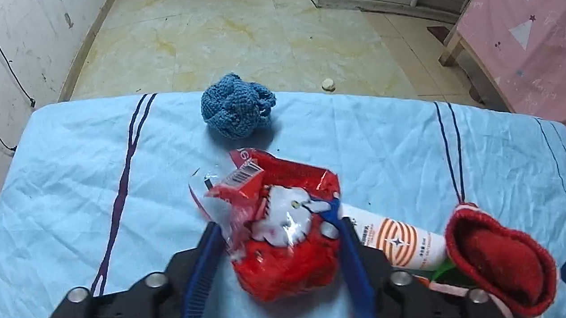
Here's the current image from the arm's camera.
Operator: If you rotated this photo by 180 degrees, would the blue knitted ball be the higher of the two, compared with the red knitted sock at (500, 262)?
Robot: no
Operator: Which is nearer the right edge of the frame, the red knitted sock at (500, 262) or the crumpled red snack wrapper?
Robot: the red knitted sock
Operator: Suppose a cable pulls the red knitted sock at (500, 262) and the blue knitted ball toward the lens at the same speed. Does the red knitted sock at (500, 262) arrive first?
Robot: yes
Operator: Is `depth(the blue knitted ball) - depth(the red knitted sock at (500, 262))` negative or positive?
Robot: positive
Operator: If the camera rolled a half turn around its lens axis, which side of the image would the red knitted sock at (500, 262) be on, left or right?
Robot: left
